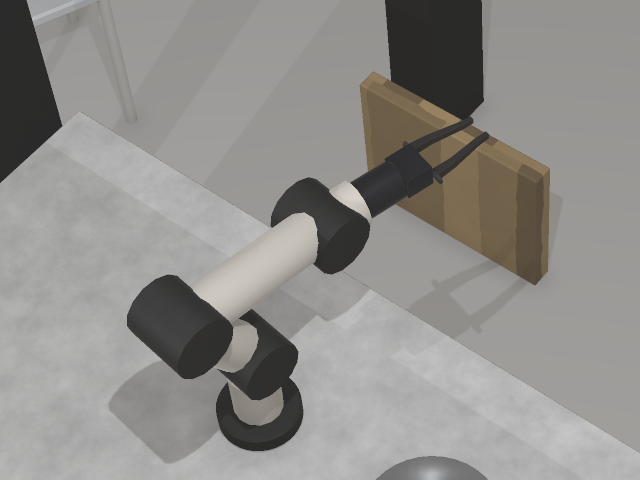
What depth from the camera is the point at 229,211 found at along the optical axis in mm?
3441

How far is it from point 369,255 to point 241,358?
1517mm

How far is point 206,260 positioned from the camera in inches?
133.10

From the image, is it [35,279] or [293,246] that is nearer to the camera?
[293,246]

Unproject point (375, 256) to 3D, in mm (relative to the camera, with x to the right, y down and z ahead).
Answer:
(125, 37, 4438)

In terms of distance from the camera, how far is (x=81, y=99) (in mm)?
4794

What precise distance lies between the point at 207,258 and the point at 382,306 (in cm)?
32.1

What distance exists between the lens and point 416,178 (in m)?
3.076

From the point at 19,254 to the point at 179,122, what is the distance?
1.351 meters

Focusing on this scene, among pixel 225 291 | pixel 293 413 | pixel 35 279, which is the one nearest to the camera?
pixel 225 291

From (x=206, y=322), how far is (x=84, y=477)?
0.486m

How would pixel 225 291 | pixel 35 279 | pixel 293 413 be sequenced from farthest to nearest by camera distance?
pixel 35 279 → pixel 293 413 → pixel 225 291

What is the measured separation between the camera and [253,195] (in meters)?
4.572

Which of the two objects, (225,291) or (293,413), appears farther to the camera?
(293,413)

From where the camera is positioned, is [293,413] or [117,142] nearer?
[293,413]

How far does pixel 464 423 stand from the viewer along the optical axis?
3.145m

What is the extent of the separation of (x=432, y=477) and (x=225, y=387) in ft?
1.208

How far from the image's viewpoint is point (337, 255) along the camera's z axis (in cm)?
303.4

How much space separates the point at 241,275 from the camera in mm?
2897

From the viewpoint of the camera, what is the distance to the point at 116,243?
3419 mm

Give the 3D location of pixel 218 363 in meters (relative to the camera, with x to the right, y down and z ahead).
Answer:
(-0.151, 0.183, 2.925)

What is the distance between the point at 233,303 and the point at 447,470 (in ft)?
1.536

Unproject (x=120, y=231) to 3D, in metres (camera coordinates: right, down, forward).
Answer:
(-0.348, -0.015, 3.434)
